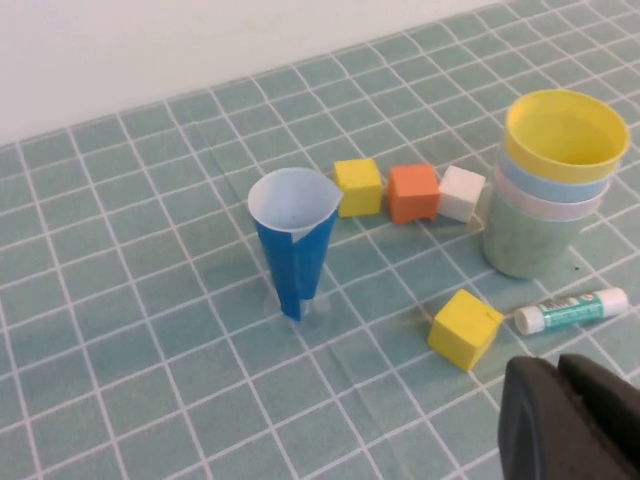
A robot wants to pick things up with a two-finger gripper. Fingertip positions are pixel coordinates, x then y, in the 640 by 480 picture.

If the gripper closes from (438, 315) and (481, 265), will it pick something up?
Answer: No

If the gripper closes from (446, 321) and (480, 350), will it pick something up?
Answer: No

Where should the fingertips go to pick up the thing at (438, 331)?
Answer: [[428, 314], [496, 362]]

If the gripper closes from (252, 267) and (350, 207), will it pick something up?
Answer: Yes

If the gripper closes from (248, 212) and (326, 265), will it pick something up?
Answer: Yes

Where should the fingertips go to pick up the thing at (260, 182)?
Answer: [[233, 229], [357, 228]]

